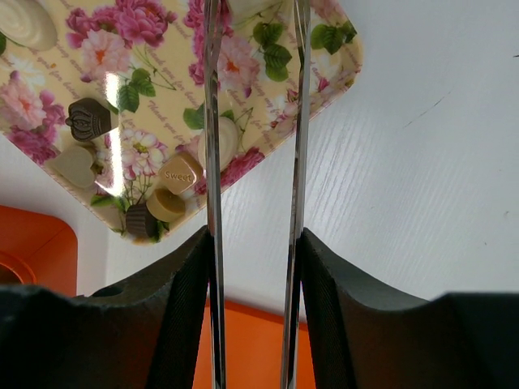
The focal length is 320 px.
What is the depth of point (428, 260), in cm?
26.1
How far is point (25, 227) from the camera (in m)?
0.227
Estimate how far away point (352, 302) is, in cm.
6.3
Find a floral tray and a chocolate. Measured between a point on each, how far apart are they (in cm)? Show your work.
Floral tray: at (128, 54), depth ≈ 19.9 cm
Chocolate: at (89, 121), depth ≈ 19.9 cm
Offset across the image ≈ 4.9 cm
Depth offset = 19.9 - 19.9 = 0.0 cm
Total distance = sqrt(offset across the image^2 + depth offset^2) = sqrt(4.9^2 + 0.0^2) = 4.9 cm
